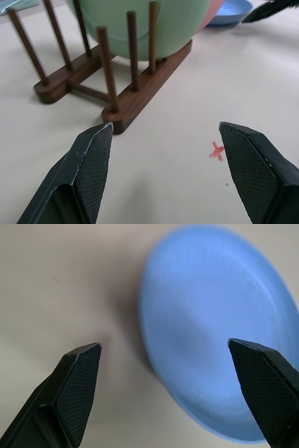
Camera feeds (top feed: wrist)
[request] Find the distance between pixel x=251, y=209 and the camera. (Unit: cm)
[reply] 7.3 centimeters
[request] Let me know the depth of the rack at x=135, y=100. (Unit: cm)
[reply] 18.9 centimeters
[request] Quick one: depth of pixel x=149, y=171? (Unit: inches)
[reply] 5.8 inches
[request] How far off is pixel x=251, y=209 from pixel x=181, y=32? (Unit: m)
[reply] 0.177 meters
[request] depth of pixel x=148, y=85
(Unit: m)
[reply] 0.209 meters
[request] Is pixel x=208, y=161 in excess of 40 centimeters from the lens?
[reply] no
